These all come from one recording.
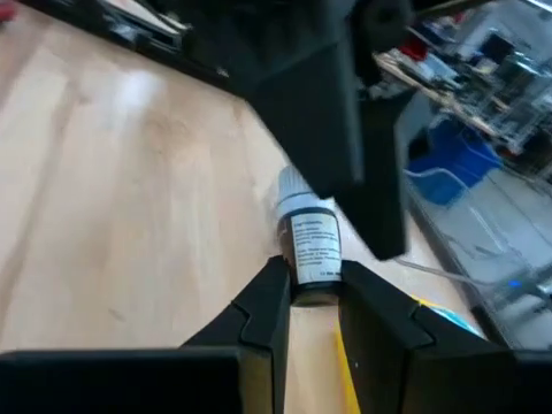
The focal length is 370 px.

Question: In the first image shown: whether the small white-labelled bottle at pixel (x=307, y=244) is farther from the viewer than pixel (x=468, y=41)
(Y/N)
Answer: N

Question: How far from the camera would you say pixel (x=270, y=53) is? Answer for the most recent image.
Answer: 9.6 cm

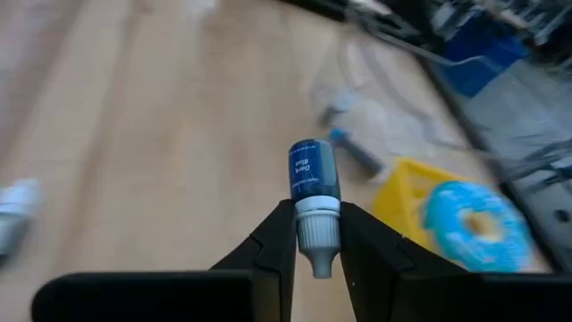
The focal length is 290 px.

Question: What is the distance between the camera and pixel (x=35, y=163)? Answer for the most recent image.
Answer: 18.5 cm

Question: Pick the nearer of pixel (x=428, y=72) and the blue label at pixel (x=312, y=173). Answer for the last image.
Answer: the blue label at pixel (x=312, y=173)

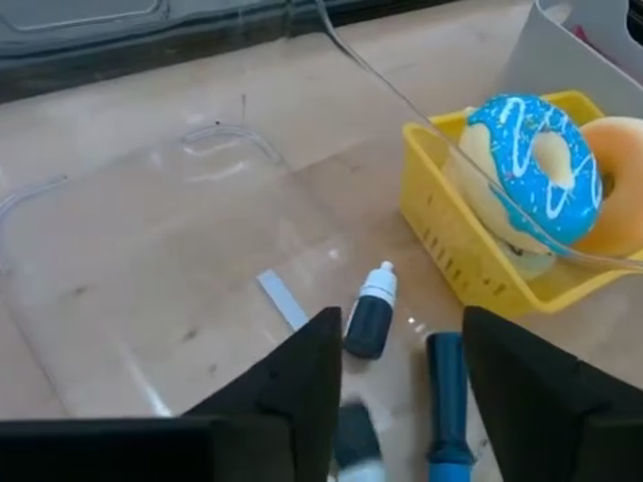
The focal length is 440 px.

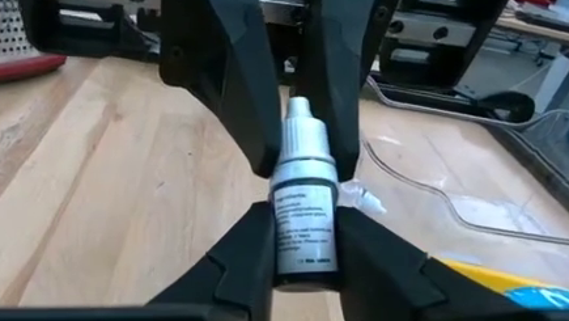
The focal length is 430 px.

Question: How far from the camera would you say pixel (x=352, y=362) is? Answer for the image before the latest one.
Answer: 20.2 cm

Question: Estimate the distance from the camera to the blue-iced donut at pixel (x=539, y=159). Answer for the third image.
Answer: 20.1 cm

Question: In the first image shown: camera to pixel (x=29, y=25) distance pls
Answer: 40.4 cm

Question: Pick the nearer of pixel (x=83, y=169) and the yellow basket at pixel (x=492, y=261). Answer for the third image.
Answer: the yellow basket at pixel (x=492, y=261)

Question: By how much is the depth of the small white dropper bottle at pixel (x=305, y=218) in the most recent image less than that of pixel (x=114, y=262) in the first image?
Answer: 16.5 cm

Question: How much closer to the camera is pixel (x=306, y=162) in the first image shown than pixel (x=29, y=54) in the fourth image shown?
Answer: 33.9 cm

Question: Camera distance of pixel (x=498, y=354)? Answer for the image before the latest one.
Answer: 8.1 cm

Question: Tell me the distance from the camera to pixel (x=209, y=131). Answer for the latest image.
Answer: 43.9 cm

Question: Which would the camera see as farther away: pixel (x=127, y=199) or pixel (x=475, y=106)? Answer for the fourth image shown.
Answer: pixel (x=475, y=106)

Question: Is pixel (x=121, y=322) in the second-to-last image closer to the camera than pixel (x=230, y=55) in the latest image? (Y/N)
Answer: N

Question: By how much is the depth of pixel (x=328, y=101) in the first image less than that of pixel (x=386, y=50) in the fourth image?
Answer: 9.5 cm

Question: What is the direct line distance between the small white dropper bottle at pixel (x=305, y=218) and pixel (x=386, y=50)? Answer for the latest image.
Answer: 11.2 cm

